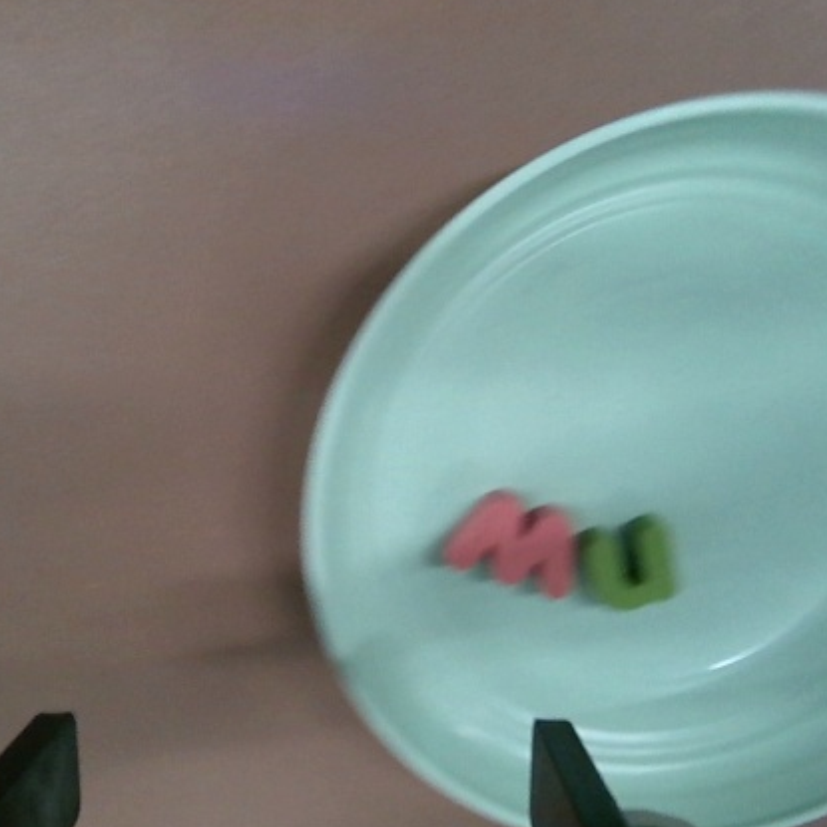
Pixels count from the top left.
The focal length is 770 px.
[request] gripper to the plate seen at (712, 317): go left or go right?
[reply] Confirmed: right.
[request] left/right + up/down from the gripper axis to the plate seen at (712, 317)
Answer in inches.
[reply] Move 3.9 in right and 3.6 in up.
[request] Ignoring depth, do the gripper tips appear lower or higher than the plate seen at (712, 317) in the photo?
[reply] The gripper tips are lower in the photo.
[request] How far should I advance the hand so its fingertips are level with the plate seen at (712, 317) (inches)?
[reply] About 1.6 in along the axis.
